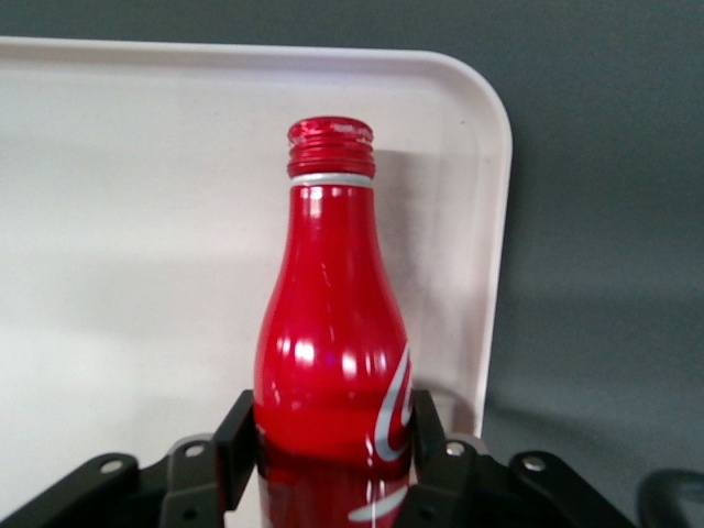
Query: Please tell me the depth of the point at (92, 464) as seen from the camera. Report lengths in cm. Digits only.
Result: 10.0
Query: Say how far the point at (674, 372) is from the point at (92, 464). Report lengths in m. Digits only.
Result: 0.191
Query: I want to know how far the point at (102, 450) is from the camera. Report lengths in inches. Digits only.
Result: 7.4
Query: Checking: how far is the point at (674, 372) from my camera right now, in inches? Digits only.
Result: 6.2
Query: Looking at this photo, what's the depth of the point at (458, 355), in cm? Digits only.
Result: 16.8
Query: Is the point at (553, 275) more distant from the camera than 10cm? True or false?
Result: True.
